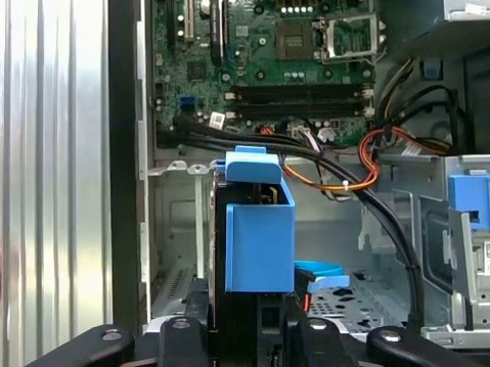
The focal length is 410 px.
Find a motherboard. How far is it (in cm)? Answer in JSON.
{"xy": [266, 31], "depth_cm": 45.6}
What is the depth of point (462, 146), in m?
0.442
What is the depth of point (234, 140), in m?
0.382
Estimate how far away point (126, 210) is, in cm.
29.6
